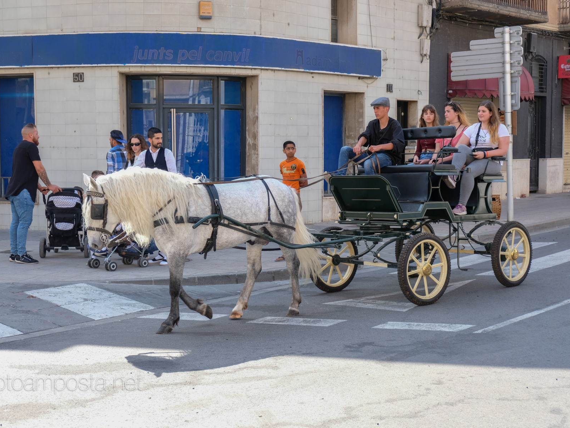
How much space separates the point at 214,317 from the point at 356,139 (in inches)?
383

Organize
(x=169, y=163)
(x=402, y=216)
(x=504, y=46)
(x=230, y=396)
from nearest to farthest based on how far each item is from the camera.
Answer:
(x=230, y=396), (x=402, y=216), (x=169, y=163), (x=504, y=46)

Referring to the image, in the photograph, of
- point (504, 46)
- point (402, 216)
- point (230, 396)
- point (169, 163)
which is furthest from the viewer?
point (504, 46)

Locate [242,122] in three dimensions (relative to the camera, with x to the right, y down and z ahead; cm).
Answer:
(-90, -195, 1434)

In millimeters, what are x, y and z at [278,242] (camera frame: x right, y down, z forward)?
(-66, 281, 6648)

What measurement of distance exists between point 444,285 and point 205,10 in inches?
328

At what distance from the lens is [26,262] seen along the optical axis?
9.71m

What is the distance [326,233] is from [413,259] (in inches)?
41.3

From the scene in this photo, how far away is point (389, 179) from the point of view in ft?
25.9

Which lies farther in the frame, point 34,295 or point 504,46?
point 504,46

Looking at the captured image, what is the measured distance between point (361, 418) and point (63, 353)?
277 cm

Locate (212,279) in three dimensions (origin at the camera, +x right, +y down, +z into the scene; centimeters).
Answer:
(-97, 87, 896)

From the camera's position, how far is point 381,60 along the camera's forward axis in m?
16.2

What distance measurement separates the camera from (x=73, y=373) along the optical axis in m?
5.01

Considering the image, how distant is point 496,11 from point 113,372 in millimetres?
17240

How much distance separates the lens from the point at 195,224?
20.0 ft

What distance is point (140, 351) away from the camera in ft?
18.4

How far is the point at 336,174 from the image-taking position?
7.78 metres

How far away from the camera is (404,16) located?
16.9 m

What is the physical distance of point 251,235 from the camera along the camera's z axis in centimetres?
670

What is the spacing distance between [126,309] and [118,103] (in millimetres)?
6823

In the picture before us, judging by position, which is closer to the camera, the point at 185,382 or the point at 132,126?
the point at 185,382

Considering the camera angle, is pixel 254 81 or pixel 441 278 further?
pixel 254 81
